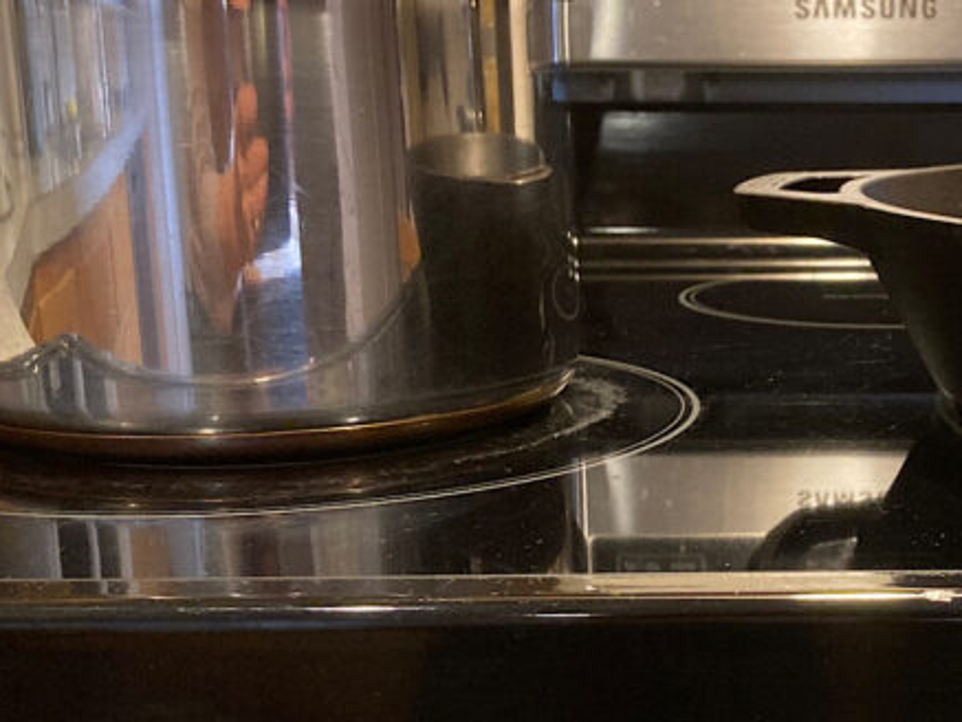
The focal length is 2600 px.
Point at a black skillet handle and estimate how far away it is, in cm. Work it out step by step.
Location: (806, 203)
Edges: (740, 199), (872, 210)
Apparent size = sqrt((872 - 740)^2 + (210 - 199)^2) = 132 px
Actual size: about 4.1 cm
Distance from the camera = focal length * actual size / apparent size = 2600 * 4.1 / 132 = 80.8 cm
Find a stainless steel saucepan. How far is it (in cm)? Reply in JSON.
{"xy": [236, 192], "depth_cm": 74.5}
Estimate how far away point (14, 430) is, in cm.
79.7
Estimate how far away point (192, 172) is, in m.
0.74
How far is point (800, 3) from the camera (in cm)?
114.3
